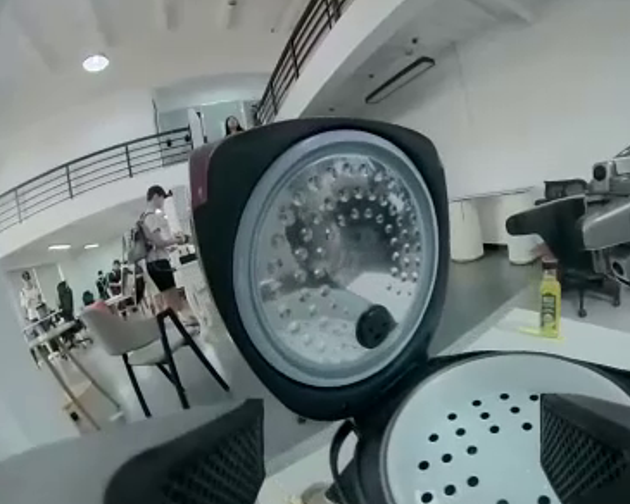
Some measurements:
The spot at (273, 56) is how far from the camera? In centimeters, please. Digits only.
589.3

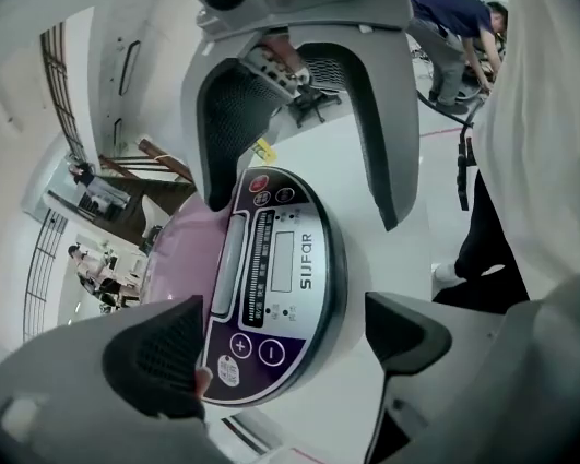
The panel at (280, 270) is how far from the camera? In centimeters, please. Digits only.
10.2

